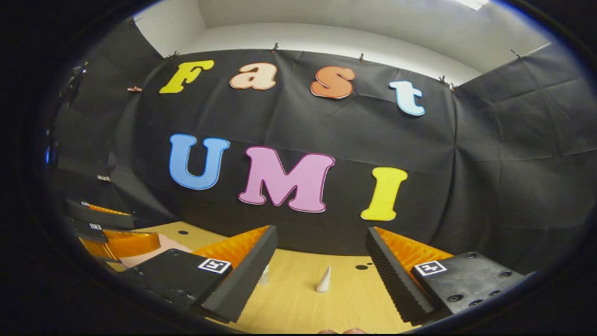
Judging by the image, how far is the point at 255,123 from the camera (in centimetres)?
80.1

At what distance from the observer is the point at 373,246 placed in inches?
4.55

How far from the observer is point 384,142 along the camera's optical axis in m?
0.73

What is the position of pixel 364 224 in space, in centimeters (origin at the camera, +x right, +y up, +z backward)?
(29.2, -29.1, -73.6)

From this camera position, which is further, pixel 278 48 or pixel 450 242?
pixel 278 48

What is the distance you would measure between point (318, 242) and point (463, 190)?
84.5 cm

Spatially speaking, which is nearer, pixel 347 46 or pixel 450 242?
pixel 450 242

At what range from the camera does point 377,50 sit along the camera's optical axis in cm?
79.9

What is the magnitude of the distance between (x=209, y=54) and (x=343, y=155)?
1026 millimetres

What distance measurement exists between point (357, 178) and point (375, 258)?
2.179 feet

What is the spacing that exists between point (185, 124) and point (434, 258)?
1.01 m

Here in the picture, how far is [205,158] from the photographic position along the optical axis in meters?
0.84

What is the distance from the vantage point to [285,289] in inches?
19.58

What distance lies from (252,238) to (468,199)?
1.07m

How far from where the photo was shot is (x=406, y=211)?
2.320 ft

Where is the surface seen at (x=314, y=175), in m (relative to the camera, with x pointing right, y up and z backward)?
(0.068, -0.034, -0.755)

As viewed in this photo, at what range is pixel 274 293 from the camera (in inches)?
18.02

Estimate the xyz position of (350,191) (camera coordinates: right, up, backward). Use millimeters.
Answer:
(220, -116, -743)

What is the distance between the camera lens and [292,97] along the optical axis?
0.78 m

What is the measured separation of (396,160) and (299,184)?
448 mm
